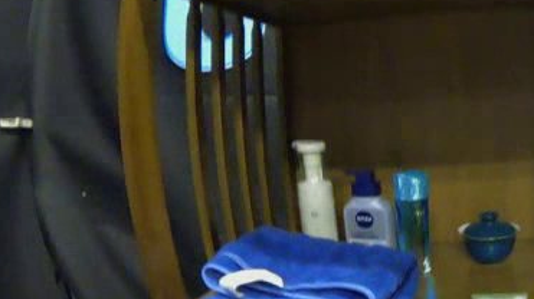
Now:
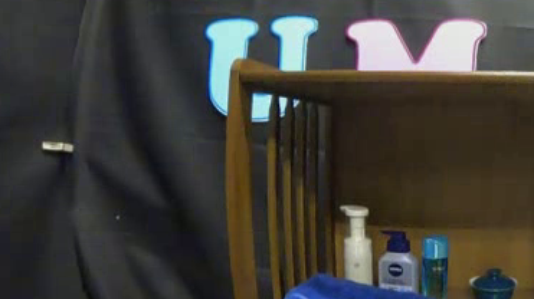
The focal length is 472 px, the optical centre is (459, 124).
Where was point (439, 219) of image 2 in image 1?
[419, 154]
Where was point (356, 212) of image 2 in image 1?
[309, 147]
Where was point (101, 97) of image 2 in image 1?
[58, 66]
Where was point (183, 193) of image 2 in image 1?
hidden
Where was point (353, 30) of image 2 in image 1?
out of view
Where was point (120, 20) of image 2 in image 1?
out of view
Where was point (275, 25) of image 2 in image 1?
out of view
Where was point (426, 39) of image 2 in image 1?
out of view
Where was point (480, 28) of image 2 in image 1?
out of view
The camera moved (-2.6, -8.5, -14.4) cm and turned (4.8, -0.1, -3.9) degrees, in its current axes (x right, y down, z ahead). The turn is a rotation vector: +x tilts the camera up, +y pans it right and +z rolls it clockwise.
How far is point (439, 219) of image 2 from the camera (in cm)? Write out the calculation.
In image 1: (419, 154)
Lens distortion: too large to triangulate
Estimated depth ≈ 78.3 cm
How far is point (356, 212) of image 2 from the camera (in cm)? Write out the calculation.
In image 1: (309, 147)
Lens distortion: too large to triangulate
Estimated depth ≈ 66.0 cm
